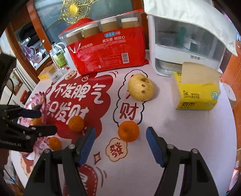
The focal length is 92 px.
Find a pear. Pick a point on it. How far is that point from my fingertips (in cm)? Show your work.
Where the fingertips would meet: at (121, 129), depth ≈ 12.9 cm
Pear: at (141, 87), depth ≈ 19.8 cm
Forward = object depth - fingertip depth = 19.8 - 12.9 = 6.9 cm
Right of the fingertips ≈ 4.4 cm
Down from the fingertips ≈ -7.3 cm
Straight-line distance = √(forward² + right² + down²) = √(6.9² + 4.4² + (-7.3)²) = 11.0 cm
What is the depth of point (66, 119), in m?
0.256
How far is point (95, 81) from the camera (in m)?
0.326
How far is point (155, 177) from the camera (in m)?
0.135
